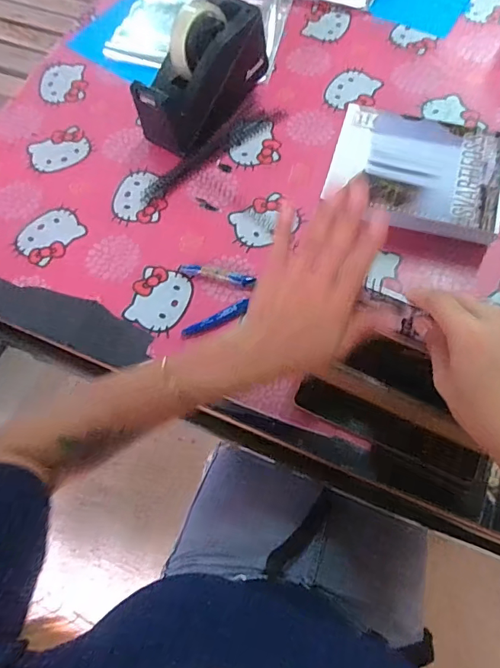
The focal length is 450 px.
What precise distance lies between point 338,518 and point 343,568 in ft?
0.190

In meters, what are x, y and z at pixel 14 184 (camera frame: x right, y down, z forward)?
(-0.315, -0.204, 0.652)

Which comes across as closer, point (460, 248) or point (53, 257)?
point (460, 248)

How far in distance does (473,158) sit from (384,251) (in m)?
0.151

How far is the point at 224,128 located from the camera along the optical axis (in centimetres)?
62.8

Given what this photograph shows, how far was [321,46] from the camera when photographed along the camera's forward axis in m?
0.677

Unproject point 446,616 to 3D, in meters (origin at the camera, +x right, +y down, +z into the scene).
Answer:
(0.423, 0.600, 0.937)

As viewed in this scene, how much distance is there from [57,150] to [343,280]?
20.28 inches

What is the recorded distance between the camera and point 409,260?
525mm

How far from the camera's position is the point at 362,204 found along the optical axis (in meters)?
0.312

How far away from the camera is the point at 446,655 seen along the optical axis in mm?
909

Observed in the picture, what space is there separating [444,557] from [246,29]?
1067 millimetres

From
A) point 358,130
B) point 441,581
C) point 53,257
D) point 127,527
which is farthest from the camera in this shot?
point 127,527

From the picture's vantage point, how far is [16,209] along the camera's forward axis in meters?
0.630

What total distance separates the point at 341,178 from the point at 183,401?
0.316 meters

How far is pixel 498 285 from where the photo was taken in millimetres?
500

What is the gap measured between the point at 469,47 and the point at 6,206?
701 millimetres

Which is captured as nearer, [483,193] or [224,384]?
[224,384]

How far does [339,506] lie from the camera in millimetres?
596

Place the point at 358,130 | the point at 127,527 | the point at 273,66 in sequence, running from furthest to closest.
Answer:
the point at 127,527 → the point at 273,66 → the point at 358,130

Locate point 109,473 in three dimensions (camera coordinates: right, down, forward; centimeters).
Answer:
(-39.1, 39.5, 136.8)

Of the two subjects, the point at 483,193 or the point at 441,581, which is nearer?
the point at 483,193

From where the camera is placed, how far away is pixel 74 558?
1341mm
